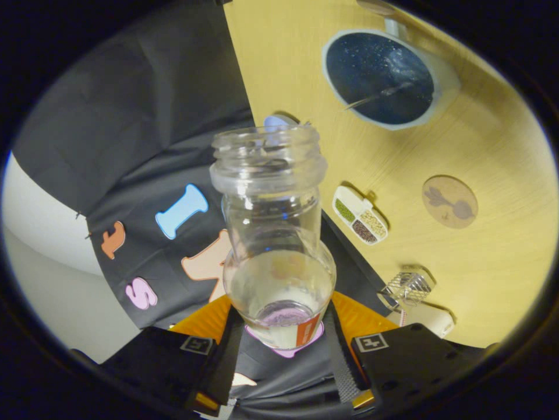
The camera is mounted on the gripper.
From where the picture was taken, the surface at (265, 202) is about 7.0 centimeters away.
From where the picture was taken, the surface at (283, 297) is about 8.5 centimeters away.
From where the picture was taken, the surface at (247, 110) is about 89.6 centimeters away.
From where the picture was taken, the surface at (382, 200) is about 29.5 centimeters away.
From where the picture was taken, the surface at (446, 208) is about 17.7 centimeters away.
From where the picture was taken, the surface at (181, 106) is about 69.3 centimeters away.
